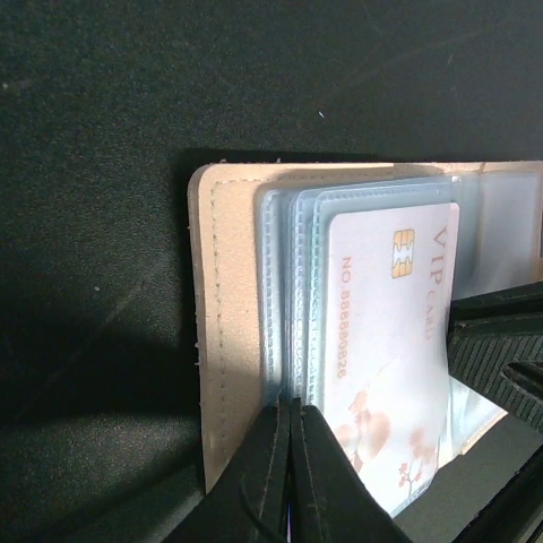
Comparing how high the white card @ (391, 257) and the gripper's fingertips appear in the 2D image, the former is higher.
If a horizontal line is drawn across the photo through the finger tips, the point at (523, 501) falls below it.
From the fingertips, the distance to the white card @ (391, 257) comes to 5 centimetres.
